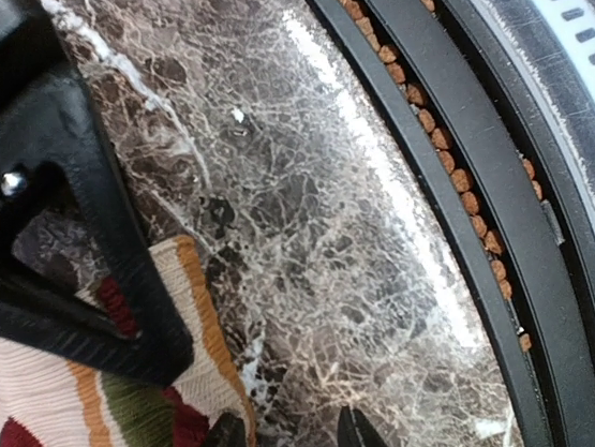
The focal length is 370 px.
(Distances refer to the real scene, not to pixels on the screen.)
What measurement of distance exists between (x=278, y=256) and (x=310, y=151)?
3.5cm

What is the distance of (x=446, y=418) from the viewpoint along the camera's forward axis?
0.111 m

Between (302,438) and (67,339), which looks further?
(302,438)

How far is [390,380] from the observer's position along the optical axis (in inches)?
4.43

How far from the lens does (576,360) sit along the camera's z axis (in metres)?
0.110

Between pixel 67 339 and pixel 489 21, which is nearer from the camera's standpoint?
pixel 67 339

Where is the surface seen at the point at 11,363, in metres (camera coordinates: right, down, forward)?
(-0.117, 0.057, 0.111)

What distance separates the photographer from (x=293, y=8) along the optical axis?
0.119 m

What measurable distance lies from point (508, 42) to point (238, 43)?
10.1cm

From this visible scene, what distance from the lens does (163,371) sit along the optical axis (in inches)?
3.49

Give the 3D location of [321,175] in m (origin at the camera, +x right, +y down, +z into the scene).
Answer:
(0.007, -0.015, 0.116)

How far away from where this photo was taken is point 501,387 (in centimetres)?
11.1

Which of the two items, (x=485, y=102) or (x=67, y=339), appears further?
(x=485, y=102)

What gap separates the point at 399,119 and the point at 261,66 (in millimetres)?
50

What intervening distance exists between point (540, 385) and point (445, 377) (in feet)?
0.159

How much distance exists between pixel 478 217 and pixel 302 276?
65 millimetres

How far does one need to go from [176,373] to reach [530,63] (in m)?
0.160

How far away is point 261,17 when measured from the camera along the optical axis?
119 millimetres

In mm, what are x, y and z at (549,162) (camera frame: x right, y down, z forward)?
(94, -23, 114)

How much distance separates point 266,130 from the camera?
11.7 cm

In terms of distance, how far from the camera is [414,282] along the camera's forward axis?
114 millimetres
